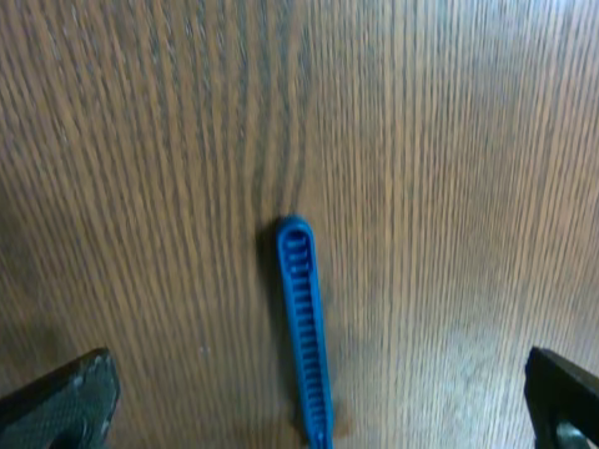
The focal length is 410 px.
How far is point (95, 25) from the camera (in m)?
0.098
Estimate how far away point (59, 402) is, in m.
0.074
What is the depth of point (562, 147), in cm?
13.2
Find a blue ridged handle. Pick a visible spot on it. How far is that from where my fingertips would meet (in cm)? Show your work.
Where the fingertips would meet: pixel (311, 371), depth ≈ 9.5 cm
Blue ridged handle: pixel (295, 232), depth ≈ 11.9 cm
Forward = object depth − fingertip depth = 11.9 − 9.5 = 2.4 cm
Right of the fingertips ≈ -0.5 cm
Down from the fingertips ≈ -3.2 cm
Total distance = √(forward² + right² + down²) = √(2.4² + (-0.5)² + (-3.2)²) = 4.0 cm
